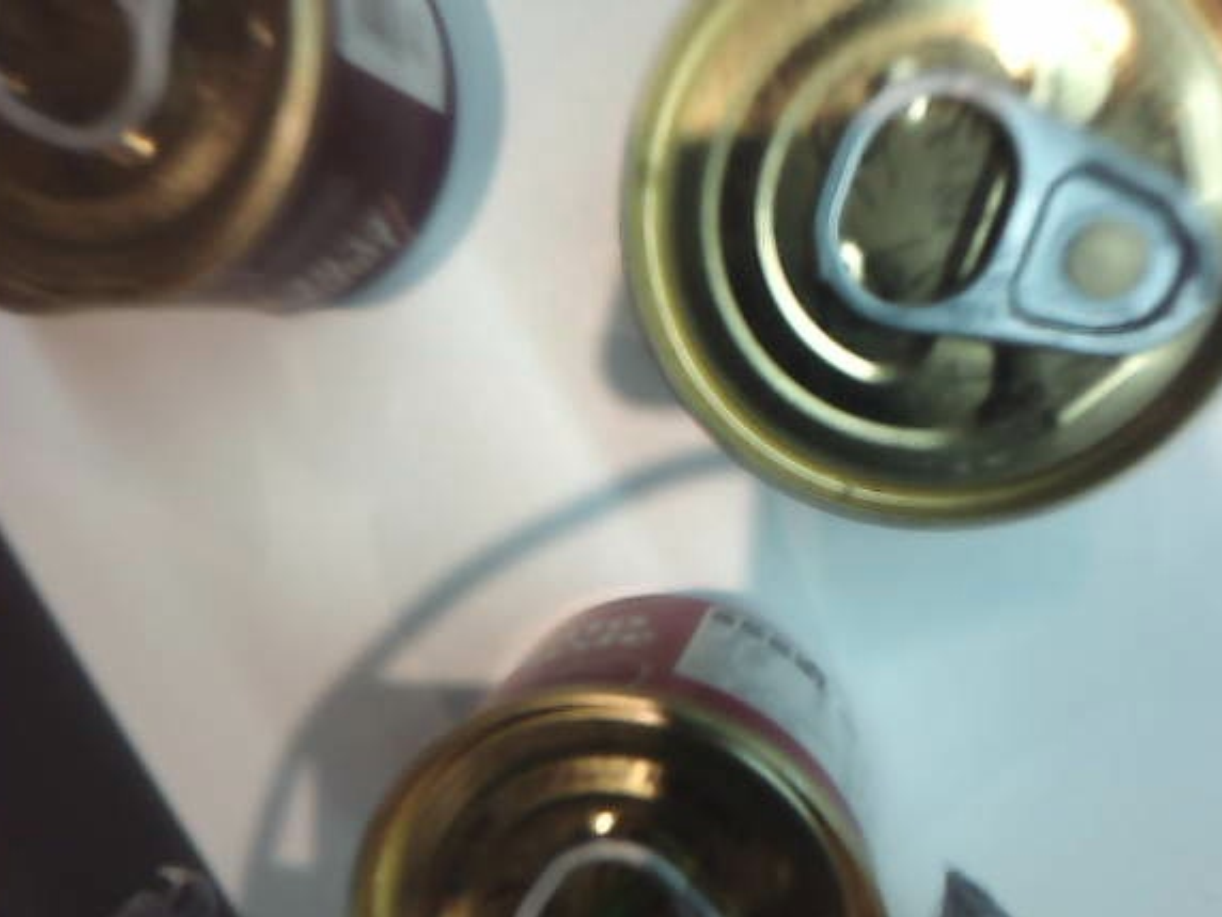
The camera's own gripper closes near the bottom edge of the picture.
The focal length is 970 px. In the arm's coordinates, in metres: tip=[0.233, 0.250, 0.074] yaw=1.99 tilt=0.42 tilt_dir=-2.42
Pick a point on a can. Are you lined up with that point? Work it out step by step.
Can: at (631, 845)
Spot straight below the gripper: (583, 880)
Gap right in the picture ≈ 0.005 m
Gap up in the picture ≈ 0.004 m
Picture right, in the arm's axes = (cos(yaw), sin(yaw)) = (cos(1.99), sin(1.99)) = (-0.407, 0.913)
Picture up, in the arm's axes = (-sin(yaw), cos(yaw)) = (-0.913, -0.407)
Move = gap right × picture right + gap up × picture up = 0.005 × (-0.407, 0.913) + 0.004 × (-0.913, -0.407) = (-0.006, 0.003) m
Target = tip + move = (0.233, 0.250) + (-0.006, 0.003) = (0.227, 0.253) m
Length of the move = √((-0.006)² + 0.003²) = 0.007 m
Lined up (within 0.02 m)? 0.007 < 0.02, so yes
